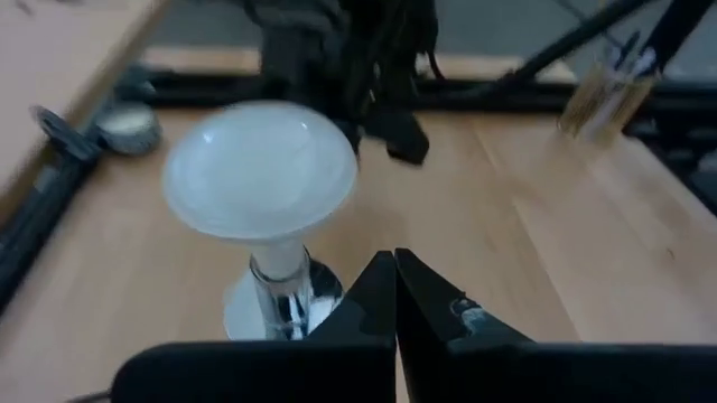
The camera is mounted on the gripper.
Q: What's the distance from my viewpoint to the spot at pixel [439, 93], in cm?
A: Roughly 52.8 cm.
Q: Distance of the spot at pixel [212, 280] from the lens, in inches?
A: Roughly 12.5 in.
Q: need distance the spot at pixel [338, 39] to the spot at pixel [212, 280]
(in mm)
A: Roughly 227 mm.
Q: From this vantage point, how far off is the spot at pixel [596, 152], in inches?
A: Roughly 19.7 in.
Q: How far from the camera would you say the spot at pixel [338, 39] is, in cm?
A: Roughly 27.3 cm.
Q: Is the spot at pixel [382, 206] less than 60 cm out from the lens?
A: Yep.
